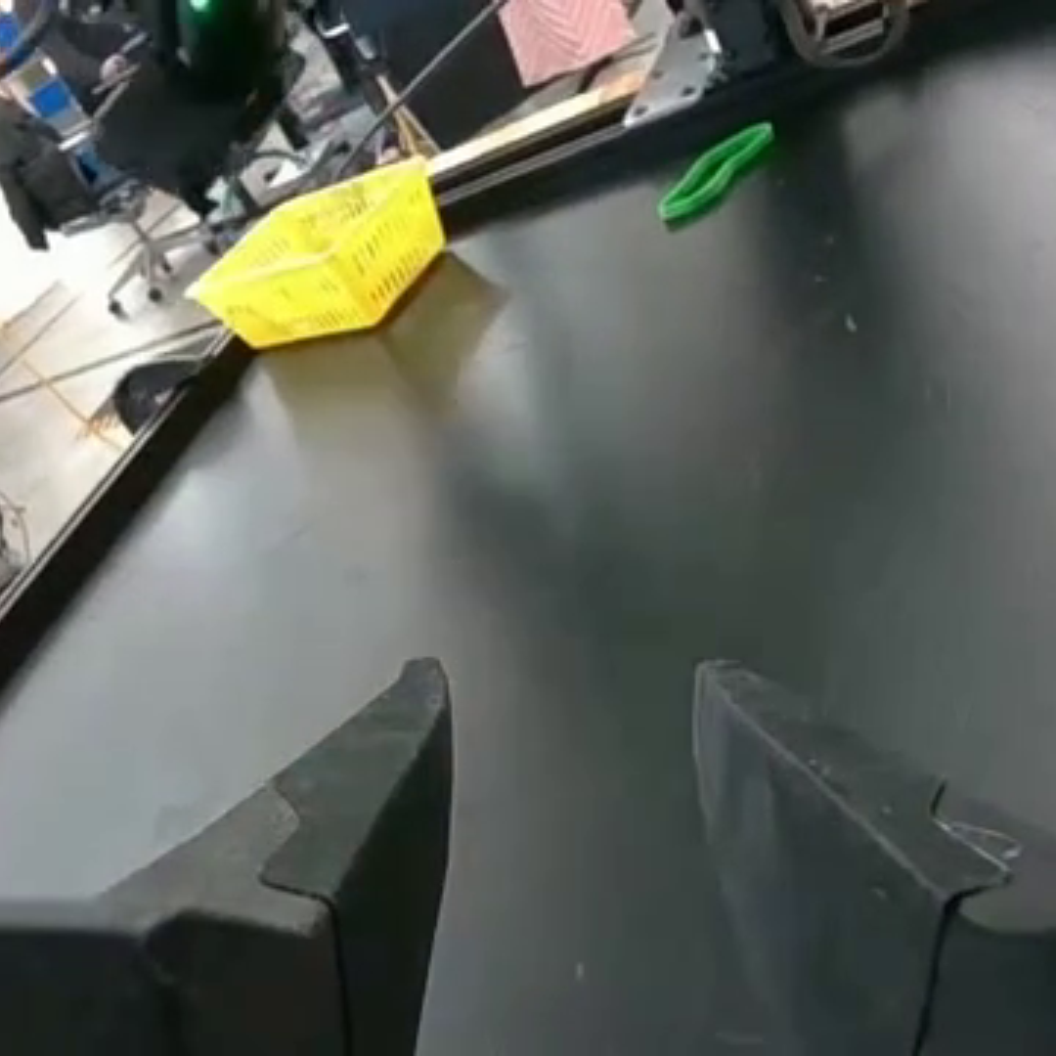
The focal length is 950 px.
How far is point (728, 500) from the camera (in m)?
0.316
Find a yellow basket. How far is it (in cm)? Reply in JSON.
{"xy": [315, 277], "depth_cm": 57.1}
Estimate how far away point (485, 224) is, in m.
0.634
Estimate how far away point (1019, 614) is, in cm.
23.3
